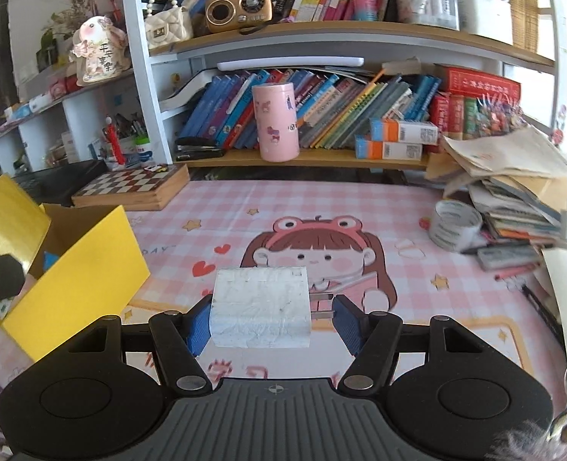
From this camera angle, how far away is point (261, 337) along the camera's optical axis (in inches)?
4.45

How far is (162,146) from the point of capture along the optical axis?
2.009 ft

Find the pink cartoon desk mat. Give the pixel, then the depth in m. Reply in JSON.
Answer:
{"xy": [361, 207], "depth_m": 0.481}

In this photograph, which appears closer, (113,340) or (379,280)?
(113,340)

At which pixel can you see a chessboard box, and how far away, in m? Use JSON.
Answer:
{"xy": [132, 186], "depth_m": 0.543}

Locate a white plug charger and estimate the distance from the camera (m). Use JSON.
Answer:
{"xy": [260, 309], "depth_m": 0.116}

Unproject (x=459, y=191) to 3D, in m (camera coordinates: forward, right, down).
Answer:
(0.466, 0.338, -0.075)

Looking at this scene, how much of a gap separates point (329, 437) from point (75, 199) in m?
0.74

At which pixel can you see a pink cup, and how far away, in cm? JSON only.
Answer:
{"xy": [275, 122], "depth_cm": 53.4}

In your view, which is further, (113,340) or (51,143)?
(51,143)

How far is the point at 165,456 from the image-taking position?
33 millimetres

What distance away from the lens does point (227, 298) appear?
0.393 feet

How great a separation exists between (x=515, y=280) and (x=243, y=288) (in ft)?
1.27

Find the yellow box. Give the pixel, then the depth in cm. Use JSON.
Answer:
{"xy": [82, 261], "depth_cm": 25.5}

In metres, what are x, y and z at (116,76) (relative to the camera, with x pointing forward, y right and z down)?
(0.549, -0.418, -0.392)

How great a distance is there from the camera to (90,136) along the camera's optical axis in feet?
2.58

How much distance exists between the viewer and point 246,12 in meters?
0.43

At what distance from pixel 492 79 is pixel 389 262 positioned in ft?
1.72

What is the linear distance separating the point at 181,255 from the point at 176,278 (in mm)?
53

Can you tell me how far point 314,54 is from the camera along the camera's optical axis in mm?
577

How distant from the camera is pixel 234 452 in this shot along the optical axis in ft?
0.12

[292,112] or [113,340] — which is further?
[292,112]
